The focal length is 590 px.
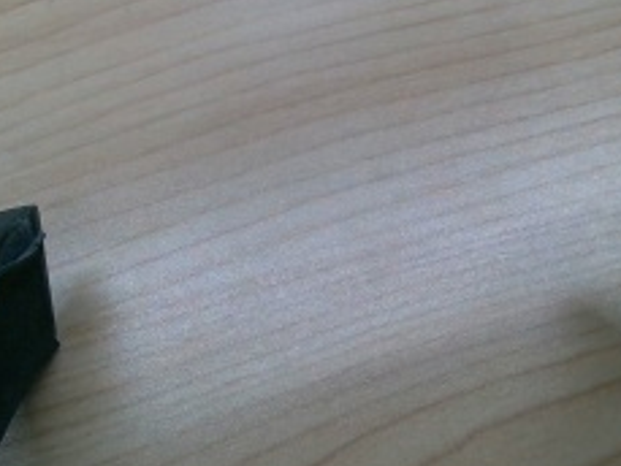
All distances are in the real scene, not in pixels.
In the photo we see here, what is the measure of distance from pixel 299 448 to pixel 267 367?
0.013m

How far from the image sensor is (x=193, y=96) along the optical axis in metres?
0.115

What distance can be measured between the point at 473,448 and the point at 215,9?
3.86 inches

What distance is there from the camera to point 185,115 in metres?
0.113

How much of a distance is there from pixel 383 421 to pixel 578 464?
0.030m

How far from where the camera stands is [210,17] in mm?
123

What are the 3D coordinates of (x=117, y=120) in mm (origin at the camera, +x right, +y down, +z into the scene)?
(-38, -22, 112)

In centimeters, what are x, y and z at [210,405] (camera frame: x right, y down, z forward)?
(-1.6, 2.7, 9.3)

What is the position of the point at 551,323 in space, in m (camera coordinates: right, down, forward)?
(0.040, 0.015, 0.101)

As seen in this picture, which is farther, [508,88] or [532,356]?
[508,88]

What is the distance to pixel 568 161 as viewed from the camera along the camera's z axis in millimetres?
113

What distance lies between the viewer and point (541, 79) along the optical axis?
12.0 centimetres

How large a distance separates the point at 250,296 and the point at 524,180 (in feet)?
0.181

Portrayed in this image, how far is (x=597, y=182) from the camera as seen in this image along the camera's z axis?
0.112 meters

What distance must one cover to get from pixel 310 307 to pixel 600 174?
60 millimetres

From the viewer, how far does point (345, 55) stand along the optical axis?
120 mm

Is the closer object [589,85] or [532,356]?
[532,356]

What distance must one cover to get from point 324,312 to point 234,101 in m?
0.046

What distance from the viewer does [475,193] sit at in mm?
110

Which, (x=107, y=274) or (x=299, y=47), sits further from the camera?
(x=299, y=47)

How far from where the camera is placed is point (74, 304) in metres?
0.098
